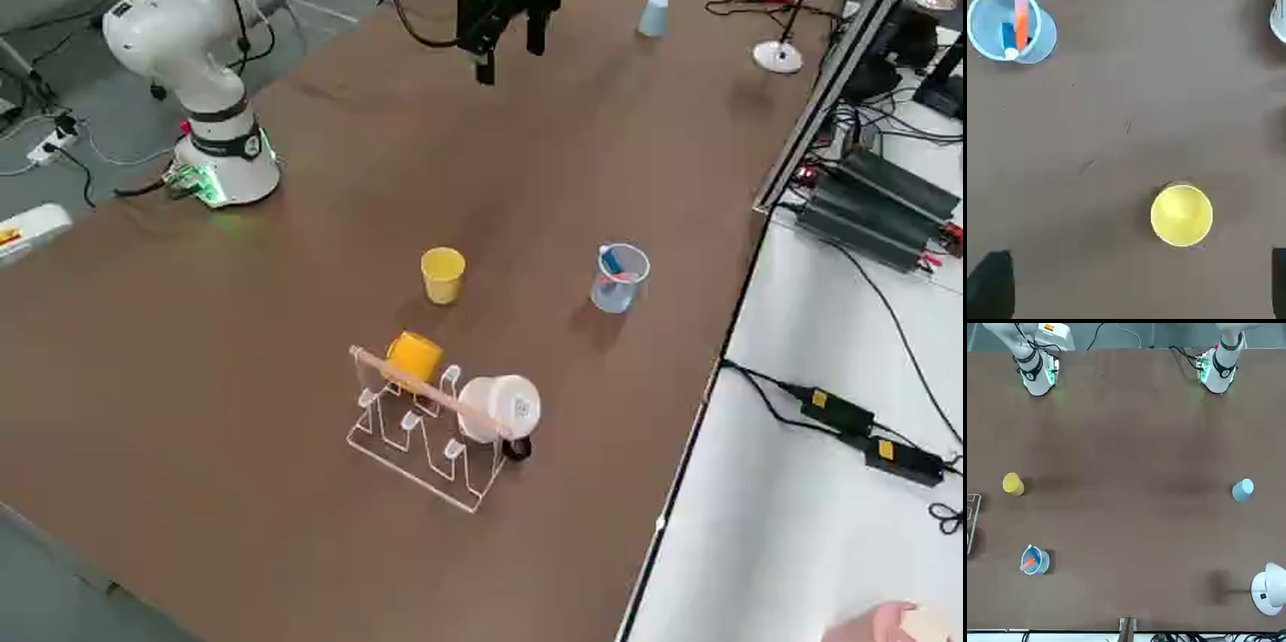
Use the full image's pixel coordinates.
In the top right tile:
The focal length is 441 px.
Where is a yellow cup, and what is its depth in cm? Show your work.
Pixel: (1183, 215)
Edge pixels: (1182, 183), (1182, 247)
Size in pixels = 247 - 183 = 64 px
Real size ≈ 7.8 cm
Depth = focal length × real size / size in pixels = 441 × 7.8 / 64 = 53.7 cm
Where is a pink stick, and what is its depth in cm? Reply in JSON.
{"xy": [1021, 20], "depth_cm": 53.1}
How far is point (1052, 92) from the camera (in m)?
0.618
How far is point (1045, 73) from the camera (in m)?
0.618
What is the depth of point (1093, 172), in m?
0.619
